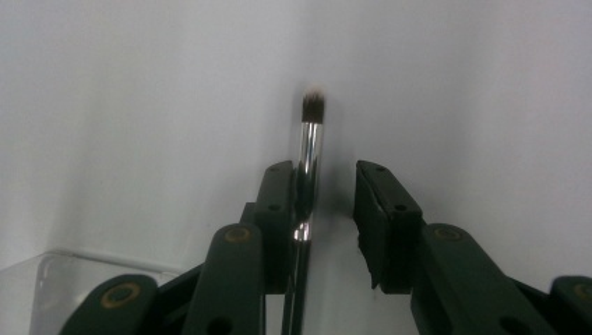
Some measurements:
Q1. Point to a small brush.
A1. <312, 143>

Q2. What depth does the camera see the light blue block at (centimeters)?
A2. I can't tell, because I don't see any light blue block.

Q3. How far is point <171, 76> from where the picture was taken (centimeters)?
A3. About 10.8 cm.

